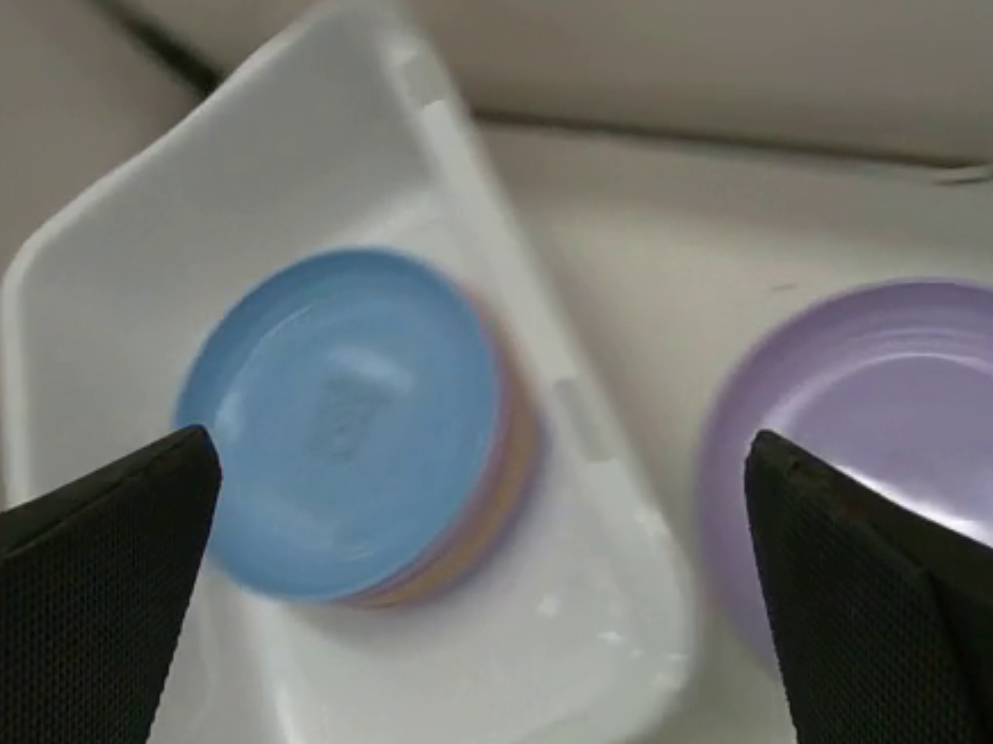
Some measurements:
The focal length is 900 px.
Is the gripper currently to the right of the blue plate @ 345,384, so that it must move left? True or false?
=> True
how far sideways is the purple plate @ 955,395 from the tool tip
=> Right by 208 millimetres
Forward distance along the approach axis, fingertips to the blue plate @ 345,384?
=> 226 millimetres
